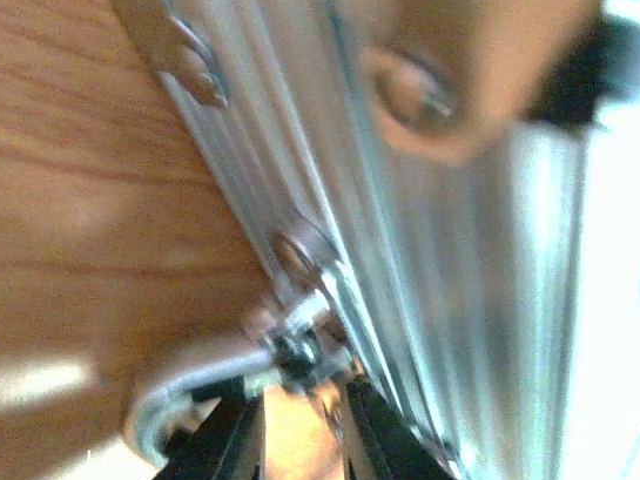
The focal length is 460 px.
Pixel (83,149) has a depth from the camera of 6.5 cm.
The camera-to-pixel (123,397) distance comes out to 8.2 cm.
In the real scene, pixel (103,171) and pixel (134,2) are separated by 2.4 cm, point to point.
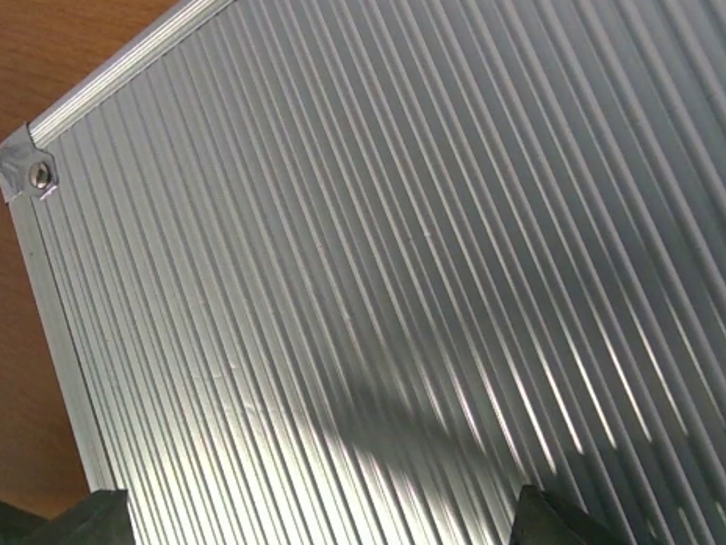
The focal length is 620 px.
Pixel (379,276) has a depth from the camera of 11.1 cm.
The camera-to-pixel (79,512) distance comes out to 7.8 cm.
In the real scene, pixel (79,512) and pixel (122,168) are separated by 8.3 cm, point to point.
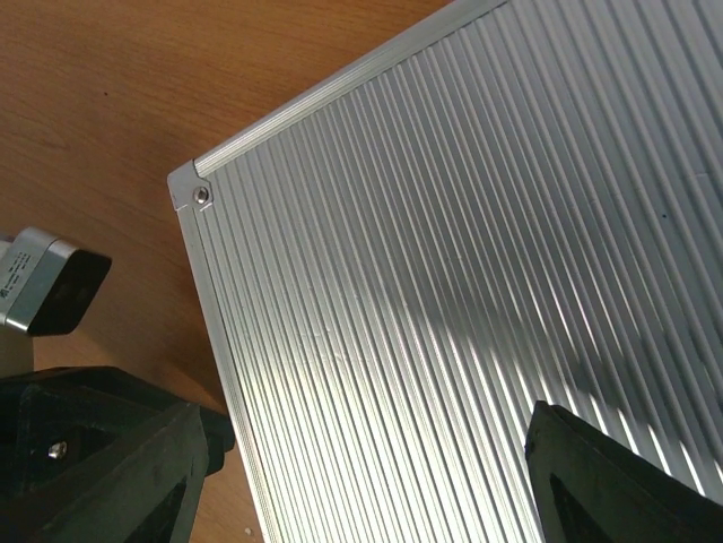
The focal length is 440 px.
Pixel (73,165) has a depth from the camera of 28.9 cm.
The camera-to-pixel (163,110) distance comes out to 25.4 cm.
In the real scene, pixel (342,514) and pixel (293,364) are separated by 4.9 cm, point to point.
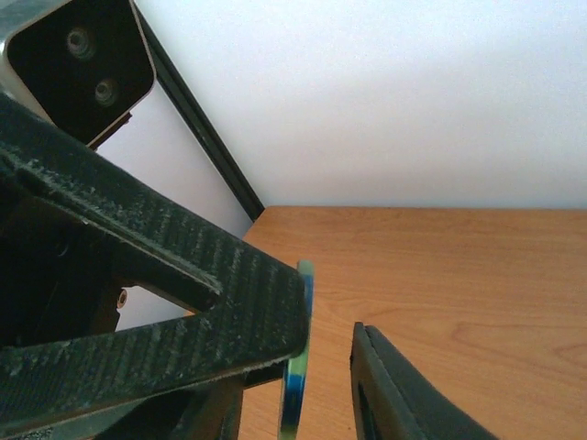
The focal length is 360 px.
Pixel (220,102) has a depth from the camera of 62.0 cm.
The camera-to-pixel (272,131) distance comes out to 60.9 cm.
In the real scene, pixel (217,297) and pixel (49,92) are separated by 9.0 cm, point to point.
